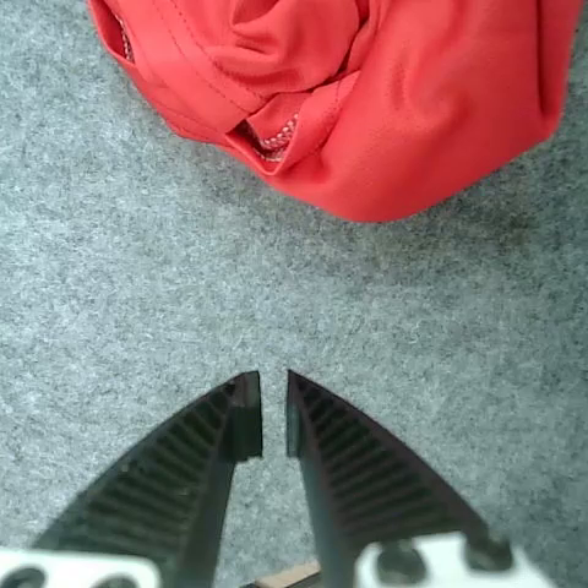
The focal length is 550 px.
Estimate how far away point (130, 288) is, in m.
0.220
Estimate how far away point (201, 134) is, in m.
0.186
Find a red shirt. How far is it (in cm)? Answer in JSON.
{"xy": [368, 86], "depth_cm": 15.4}
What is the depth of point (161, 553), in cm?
8.0
